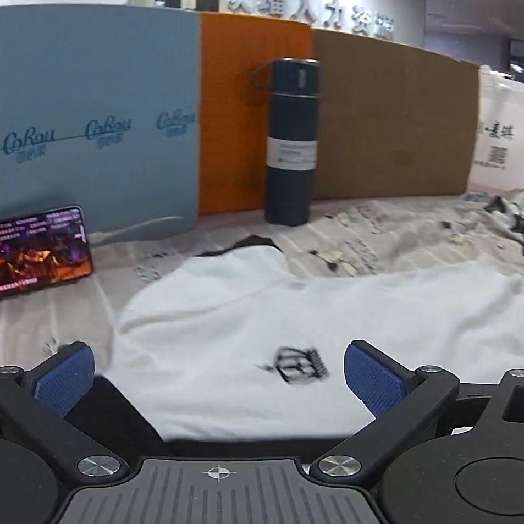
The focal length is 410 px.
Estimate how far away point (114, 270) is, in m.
0.40
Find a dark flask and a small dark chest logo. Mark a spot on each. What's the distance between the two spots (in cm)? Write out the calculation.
Dark flask: pixel (292, 143), depth ≈ 49.8 cm
Small dark chest logo: pixel (297, 364), depth ≈ 26.1 cm
Gap in the image plane ≈ 21.0 cm
Depth gap = 49.8 - 26.1 = 23.7 cm
Straight-line distance = √(gap in the image plane² + depth gap²) = √(21.0² + 23.7²) = 31.7 cm
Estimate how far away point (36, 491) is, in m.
0.05
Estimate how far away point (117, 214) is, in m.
0.43
